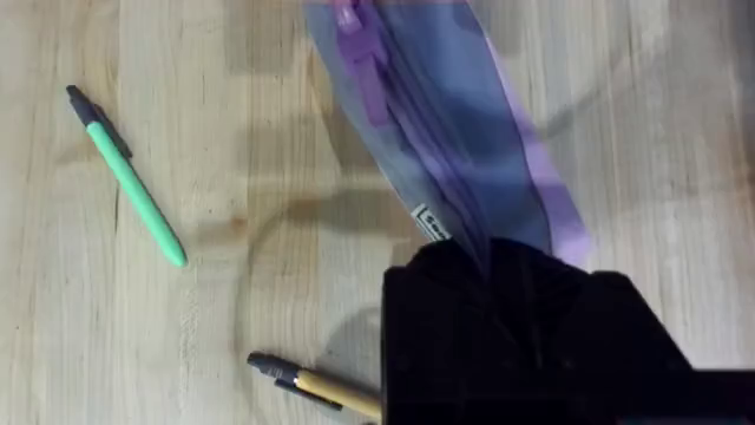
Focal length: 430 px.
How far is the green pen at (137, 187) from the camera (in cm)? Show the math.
Real size ≈ 14.6 cm
Endpoints: (73, 85), (185, 264)
Size in the image = √((185 - 73)² + (264 - 85)²) = 211 px
Depth = focal length × real size / size in the image = 430 × 14.6 / 211 = 29.8 cm
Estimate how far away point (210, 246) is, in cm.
27.8
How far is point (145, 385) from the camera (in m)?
0.28
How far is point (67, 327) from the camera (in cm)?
28.3
